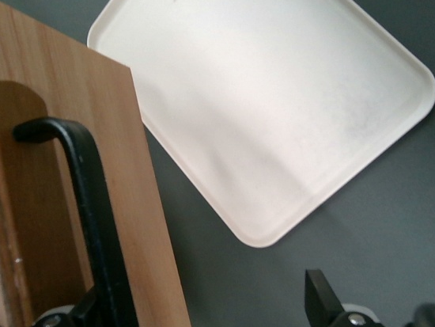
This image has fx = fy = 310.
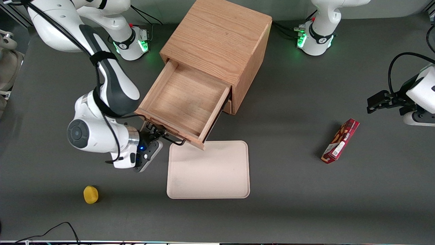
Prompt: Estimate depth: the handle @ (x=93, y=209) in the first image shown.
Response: 11.9 cm or so.

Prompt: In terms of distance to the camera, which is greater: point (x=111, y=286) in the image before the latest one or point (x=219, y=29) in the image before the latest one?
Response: Point (x=219, y=29) in the image before the latest one, it's more distant.

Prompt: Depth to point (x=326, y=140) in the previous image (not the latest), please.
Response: 33.8 cm or so.

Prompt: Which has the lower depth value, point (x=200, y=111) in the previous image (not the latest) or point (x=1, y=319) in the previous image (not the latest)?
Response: Closer: point (x=1, y=319) in the previous image (not the latest)

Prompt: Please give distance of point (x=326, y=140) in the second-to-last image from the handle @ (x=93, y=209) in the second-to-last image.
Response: It comes to 28.1 cm.

